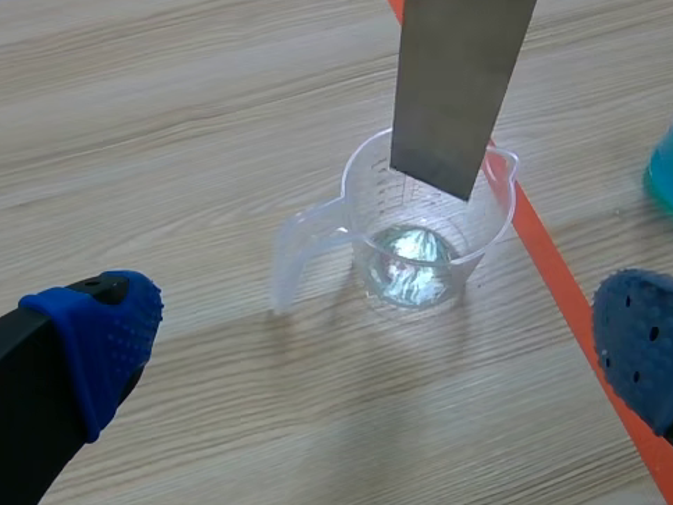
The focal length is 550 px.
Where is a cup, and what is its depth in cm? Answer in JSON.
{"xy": [417, 239], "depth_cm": 37.8}
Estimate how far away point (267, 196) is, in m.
0.40
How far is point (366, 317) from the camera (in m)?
0.35
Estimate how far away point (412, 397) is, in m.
0.33
